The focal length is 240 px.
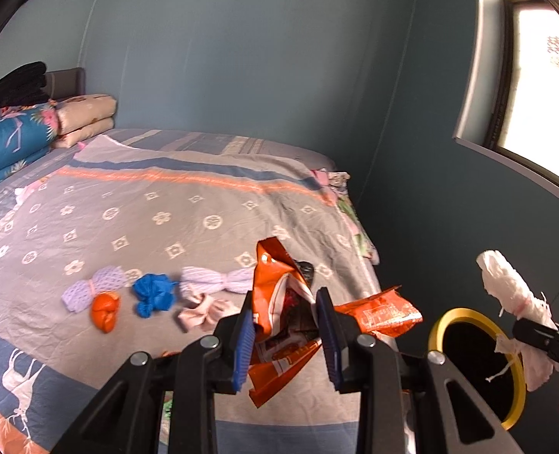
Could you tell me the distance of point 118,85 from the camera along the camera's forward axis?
136.9 cm

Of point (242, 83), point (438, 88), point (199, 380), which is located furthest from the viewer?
point (242, 83)

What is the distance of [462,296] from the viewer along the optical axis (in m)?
0.57

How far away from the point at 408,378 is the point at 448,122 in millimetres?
1098

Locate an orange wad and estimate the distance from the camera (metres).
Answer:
(105, 312), 0.269 metres

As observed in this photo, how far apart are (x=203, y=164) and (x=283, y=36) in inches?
46.65

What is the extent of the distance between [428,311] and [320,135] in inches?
51.27

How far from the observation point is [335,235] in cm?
56.0

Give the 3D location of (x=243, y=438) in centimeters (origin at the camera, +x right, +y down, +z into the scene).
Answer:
(-4.5, 24.5, 19.1)

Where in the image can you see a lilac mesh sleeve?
(216,279)

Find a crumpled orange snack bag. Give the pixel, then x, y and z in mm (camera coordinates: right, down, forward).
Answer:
[281,304], at (1, 39, 113)

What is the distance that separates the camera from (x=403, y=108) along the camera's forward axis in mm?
1200

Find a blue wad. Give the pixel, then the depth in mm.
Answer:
(153, 292), 327 mm

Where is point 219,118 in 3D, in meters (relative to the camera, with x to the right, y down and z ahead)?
(-0.434, -0.783, 1.539)

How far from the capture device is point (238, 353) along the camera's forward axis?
74mm

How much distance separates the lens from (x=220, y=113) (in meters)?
1.52

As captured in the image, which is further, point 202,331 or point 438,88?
point 438,88

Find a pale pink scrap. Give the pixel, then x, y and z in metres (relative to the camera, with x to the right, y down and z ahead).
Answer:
[205,312], at (-0.111, 0.126, 0.324)

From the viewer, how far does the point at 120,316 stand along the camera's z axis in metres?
0.30

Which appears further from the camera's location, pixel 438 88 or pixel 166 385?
pixel 438 88

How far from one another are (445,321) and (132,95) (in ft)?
7.34

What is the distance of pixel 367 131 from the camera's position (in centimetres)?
150.2

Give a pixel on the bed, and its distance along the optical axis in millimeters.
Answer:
(194, 192), 650 millimeters
